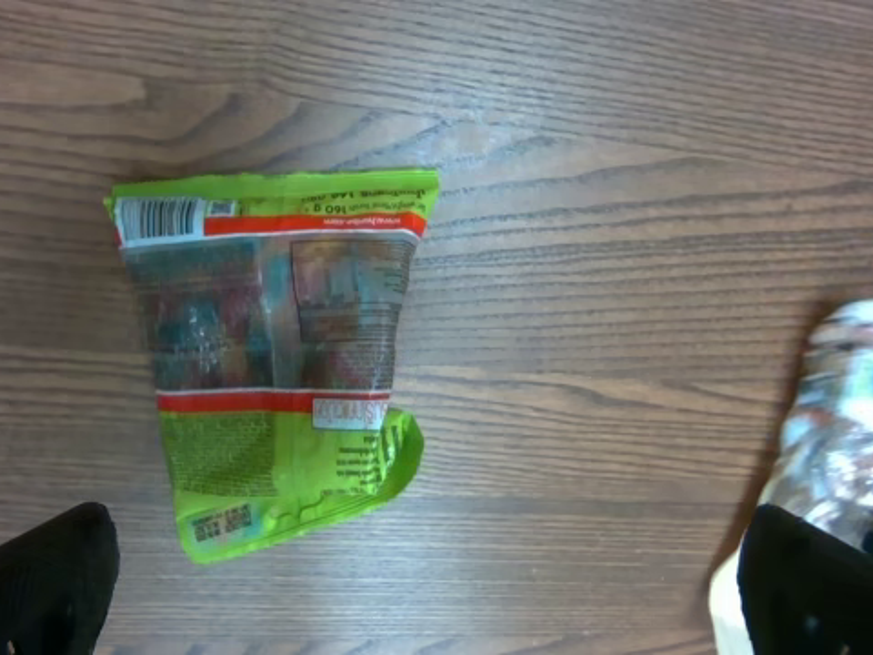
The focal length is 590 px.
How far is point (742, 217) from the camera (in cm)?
31.2
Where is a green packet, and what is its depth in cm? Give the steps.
Position in the image: (268, 255)
Opposite edges: (268, 176), (344, 519)
Size in pixels = √((344 - 268)² + (519 - 176)²) = 351 px
Physical size ≈ 15.3 cm
Distance = focal length × physical size / size in pixels = 590 × 15.3 / 351 = 25.7 cm
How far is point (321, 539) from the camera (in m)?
0.316
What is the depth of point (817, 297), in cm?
33.0
